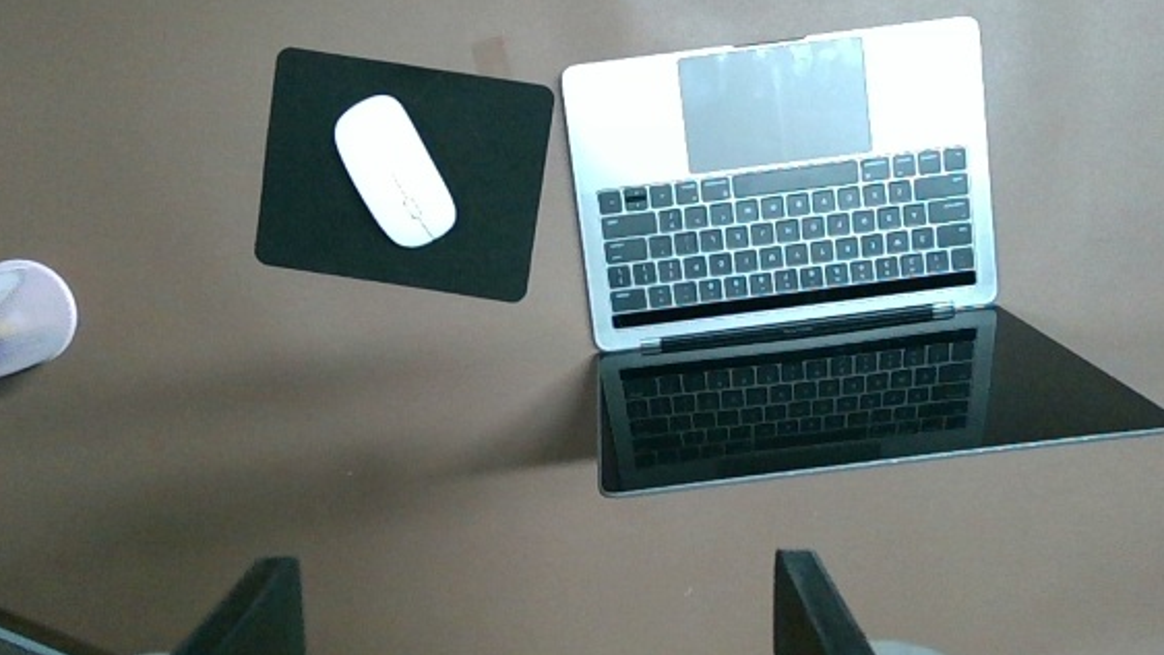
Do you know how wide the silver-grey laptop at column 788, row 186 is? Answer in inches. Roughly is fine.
Something like 8 in.
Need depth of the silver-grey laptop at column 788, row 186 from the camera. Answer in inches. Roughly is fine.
The silver-grey laptop at column 788, row 186 sits about 23 in away.
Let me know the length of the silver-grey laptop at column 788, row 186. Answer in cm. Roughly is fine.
Looks like 30 cm.
